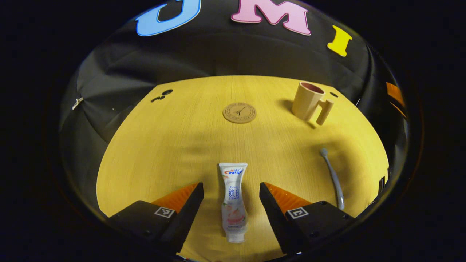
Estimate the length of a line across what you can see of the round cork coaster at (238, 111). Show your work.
Real span ≈ 9.0 cm
Edge pixels: (222, 112), (256, 112)
Span in pixels = 256 - 222 = 34 px
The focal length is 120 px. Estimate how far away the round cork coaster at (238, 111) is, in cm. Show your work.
Depth = focal length × real span / span in pixels = 120 × 9.0 / 34 = 31.8 cm
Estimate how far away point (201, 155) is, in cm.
22.0
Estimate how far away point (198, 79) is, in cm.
48.7
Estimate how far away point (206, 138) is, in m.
0.25
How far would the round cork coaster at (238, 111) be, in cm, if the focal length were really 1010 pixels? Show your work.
Depth = focal length × real span / span in pixels = 1010 × 9.0 / 34 = 267.4 cm
